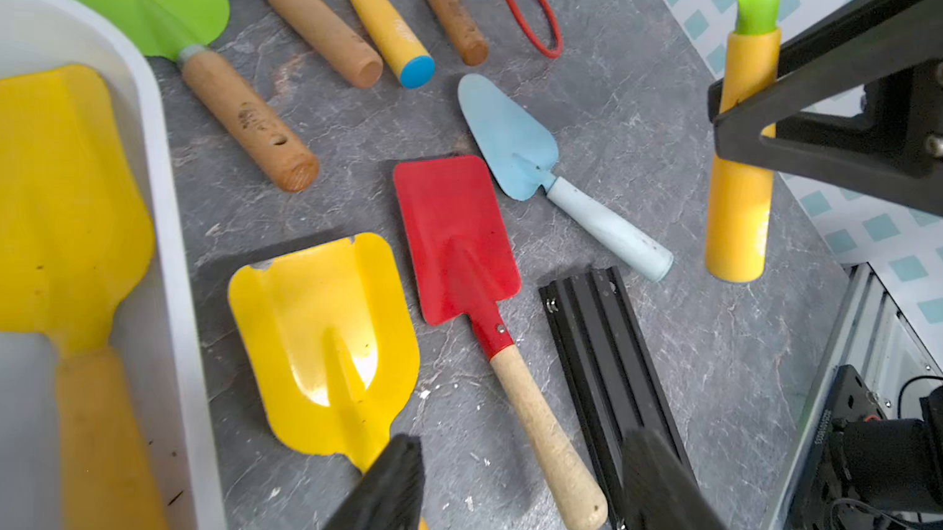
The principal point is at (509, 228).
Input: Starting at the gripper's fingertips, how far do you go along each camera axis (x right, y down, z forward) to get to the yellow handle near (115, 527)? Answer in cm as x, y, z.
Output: (-12.9, 4.1, 3.8)
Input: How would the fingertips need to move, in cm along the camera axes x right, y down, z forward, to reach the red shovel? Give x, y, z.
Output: (-3.2, -2.7, 15.6)
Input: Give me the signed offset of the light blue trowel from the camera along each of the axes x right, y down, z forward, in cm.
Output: (0.1, -5.4, 31.3)
